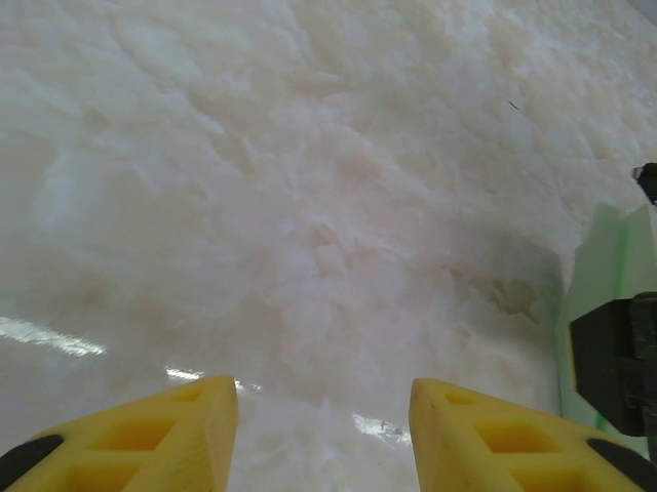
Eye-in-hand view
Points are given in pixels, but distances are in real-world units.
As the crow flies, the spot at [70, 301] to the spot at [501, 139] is 12 inches.
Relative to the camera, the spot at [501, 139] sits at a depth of 12 inches.
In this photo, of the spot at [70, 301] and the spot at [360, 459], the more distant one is the spot at [360, 459].
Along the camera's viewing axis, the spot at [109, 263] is 7 inches out.
